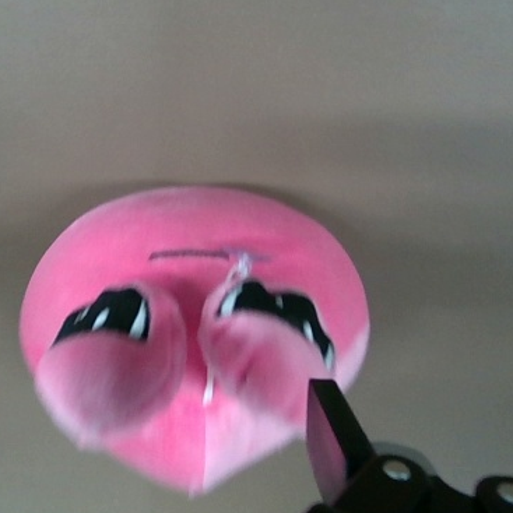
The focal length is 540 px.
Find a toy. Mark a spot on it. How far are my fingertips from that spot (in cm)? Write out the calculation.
Where the fingertips would meet: pixel (153, 391), depth: about 16.4 cm
Toy: pixel (153, 297), depth: about 24.5 cm
Forward = object depth - fingertip depth = 24.5 - 16.4 = 8.1 cm
Right of the fingertips: about -0.6 cm
Down from the fingertips: about -1.4 cm
Total distance = sqrt(forward^2 + right^2 + down^2) = sqrt(8.1^2 + (-0.6)^2 + (-1.4)^2) = 8.2 cm
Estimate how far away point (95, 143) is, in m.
0.34
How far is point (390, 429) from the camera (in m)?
0.38
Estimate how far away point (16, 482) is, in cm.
41.4
